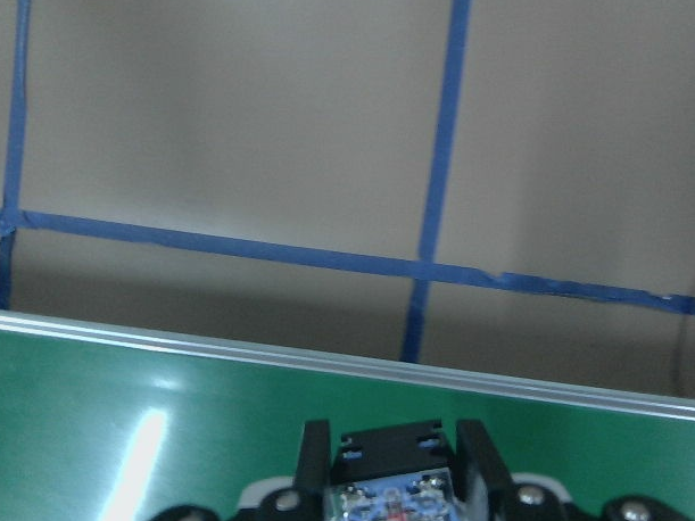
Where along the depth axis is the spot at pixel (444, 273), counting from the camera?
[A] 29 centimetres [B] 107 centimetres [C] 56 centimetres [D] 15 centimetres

[A]

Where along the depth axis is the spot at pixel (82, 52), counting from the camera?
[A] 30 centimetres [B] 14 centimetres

[A]

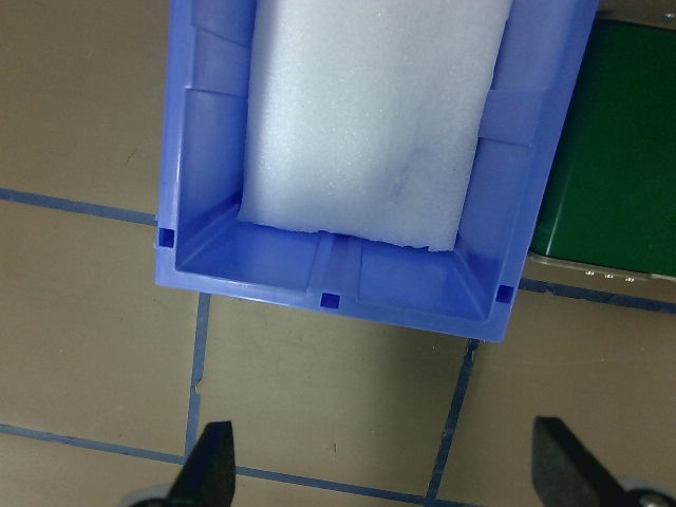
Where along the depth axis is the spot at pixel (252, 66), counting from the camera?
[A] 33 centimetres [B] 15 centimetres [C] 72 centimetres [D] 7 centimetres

[A]

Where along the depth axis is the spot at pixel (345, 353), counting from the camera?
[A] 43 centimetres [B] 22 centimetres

[A]

